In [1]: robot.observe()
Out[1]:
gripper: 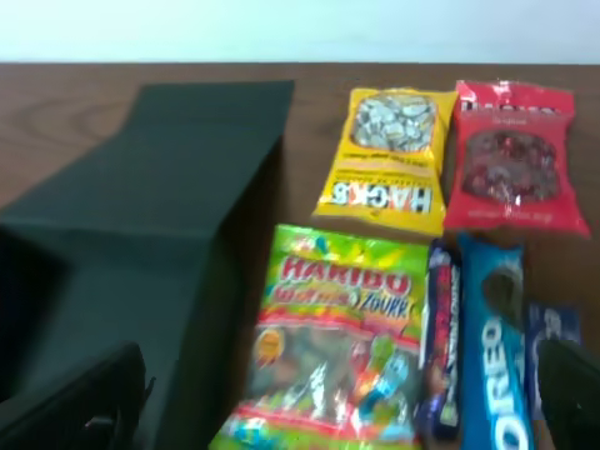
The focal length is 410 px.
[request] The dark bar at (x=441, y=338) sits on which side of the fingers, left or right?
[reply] right
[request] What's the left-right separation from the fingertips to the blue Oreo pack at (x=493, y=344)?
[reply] 10.5 centimeters to the right
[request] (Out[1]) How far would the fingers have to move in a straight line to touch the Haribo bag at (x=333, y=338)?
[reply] ~22.0 centimeters
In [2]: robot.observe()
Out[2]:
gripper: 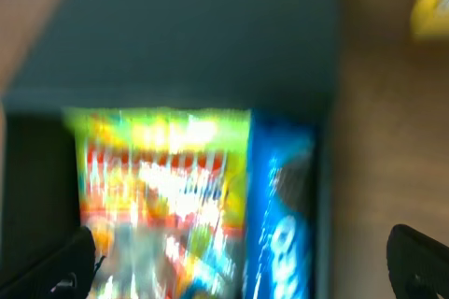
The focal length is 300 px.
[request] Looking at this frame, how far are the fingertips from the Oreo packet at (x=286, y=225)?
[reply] ~9.2 centimeters
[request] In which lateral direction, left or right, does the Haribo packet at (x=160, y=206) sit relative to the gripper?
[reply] left
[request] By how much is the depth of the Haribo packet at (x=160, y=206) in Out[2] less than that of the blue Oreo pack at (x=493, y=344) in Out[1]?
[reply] 4.8 centimeters
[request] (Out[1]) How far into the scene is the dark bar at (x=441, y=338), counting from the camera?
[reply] ~29.2 centimeters
